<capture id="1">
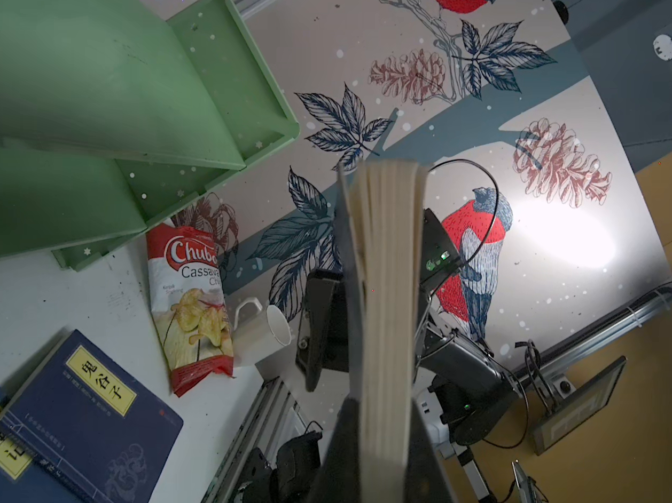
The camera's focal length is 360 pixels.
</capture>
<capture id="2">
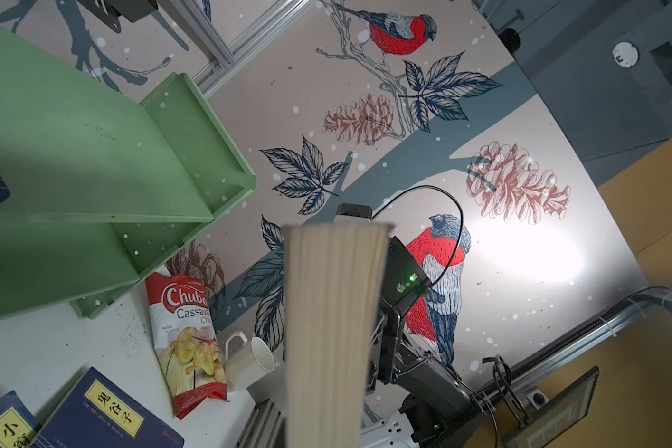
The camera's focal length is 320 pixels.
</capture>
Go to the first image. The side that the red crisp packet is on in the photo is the left.
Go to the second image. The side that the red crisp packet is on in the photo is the left.
